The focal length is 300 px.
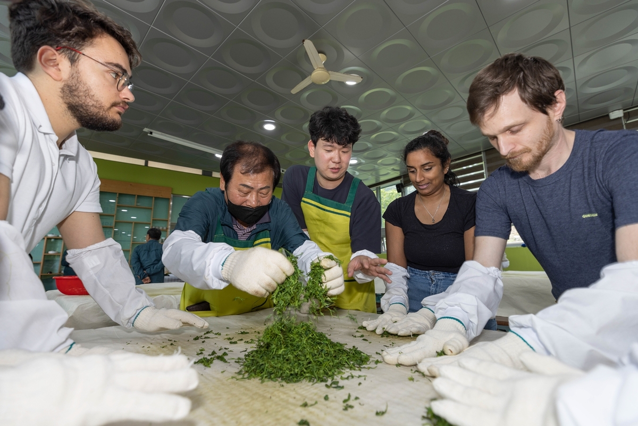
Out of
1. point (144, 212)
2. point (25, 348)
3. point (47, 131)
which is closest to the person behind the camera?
point (25, 348)

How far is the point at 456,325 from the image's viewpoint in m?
1.22

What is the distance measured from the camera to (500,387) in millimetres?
628

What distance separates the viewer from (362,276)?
6.72ft

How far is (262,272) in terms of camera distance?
3.92 feet

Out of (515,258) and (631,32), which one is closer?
(631,32)

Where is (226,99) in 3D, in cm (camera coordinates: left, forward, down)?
(166, 541, -202)

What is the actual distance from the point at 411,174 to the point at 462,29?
2800 mm

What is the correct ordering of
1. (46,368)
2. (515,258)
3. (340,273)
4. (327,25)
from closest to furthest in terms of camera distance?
(46,368)
(340,273)
(327,25)
(515,258)

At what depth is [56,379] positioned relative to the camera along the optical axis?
0.55m

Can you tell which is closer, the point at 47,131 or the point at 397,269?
the point at 47,131

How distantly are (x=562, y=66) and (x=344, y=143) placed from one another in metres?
4.59

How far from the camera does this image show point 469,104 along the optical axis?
139cm

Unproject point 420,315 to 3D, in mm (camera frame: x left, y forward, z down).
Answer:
(-526, 1562, 529)

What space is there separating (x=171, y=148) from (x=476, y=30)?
274 inches

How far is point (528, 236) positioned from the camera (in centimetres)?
146

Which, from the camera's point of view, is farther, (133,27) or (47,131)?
(133,27)

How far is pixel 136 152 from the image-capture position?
8008mm

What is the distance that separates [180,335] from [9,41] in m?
5.32

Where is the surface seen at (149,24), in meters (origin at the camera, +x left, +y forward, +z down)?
(2.11, 3.76, -2.34)

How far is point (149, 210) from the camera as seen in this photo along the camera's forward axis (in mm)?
8648

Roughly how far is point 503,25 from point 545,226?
11.9ft

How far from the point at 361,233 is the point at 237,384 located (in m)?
1.56
